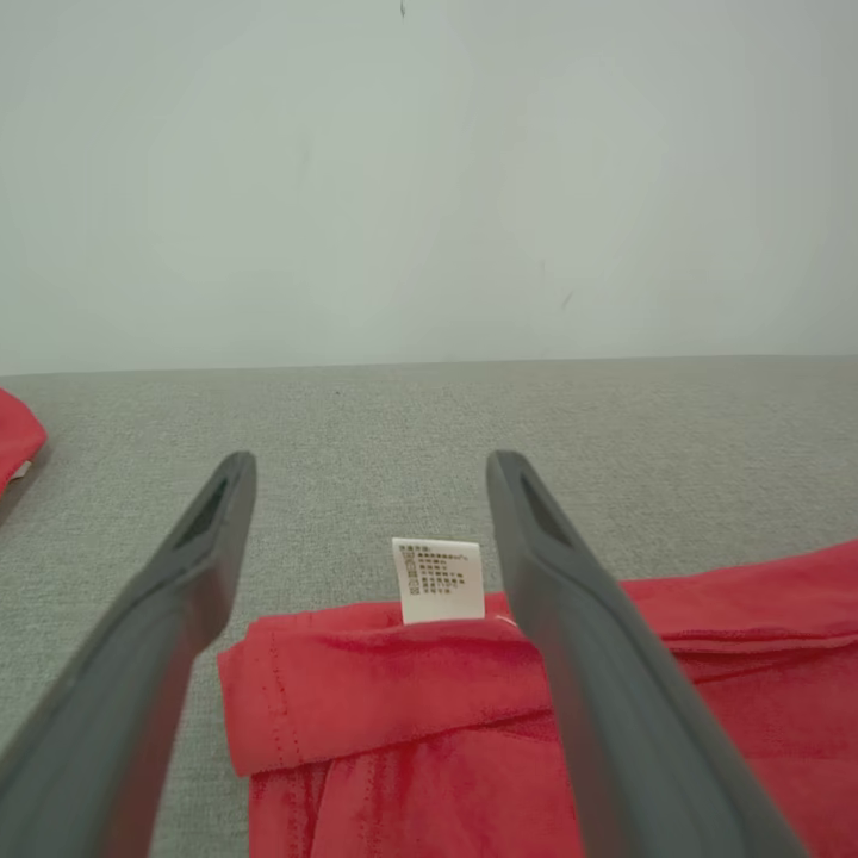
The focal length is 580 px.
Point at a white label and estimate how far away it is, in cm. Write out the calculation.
Position in the image: (439, 578)
Opposite edges: (399, 581), (483, 574)
Apparent size = √((483 − 399)² + (581 − 574)²) = 84 px
Physical size ≈ 2.5 cm
Distance = focal length × physical size ÷ apparent size = 580 × 2.5 ÷ 84 = 17.3 cm
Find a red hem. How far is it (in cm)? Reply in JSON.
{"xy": [340, 703], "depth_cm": 16.5}
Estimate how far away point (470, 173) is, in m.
0.51
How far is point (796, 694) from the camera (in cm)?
18.0
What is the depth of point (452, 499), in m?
0.27
